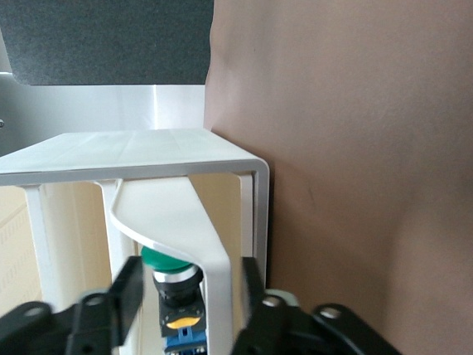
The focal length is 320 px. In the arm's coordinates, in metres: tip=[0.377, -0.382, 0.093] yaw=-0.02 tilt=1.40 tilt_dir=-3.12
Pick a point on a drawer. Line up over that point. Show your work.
Drawer: pixel (192, 243)
Going straight down, the gripper lands at: (363, 265)
Gap right in the image ≈ -0.002 m
Gap up in the image ≈ 0.021 m
Image right, in the arm's axes = (cos(yaw), sin(yaw)) = (cos(-0.02), sin(-0.02)) = (1.000, -0.020)
Image up, in the arm's axes = (-sin(yaw), cos(yaw)) = (0.020, 1.000)
Move = gap right × image right + gap up × image up = -0.002 × (1.000, -0.020) + 0.021 × (0.020, 1.000) = (-0.002, 0.021) m
Goal = tip + move = (0.377, -0.382) + (-0.002, 0.021) = (0.375, -0.361) m
Length of the move = √((-0.002)² + 0.021²) = 0.021 m
Lined up before moving (within 0.02 m)? 0.021 ≥ 0.02, so no
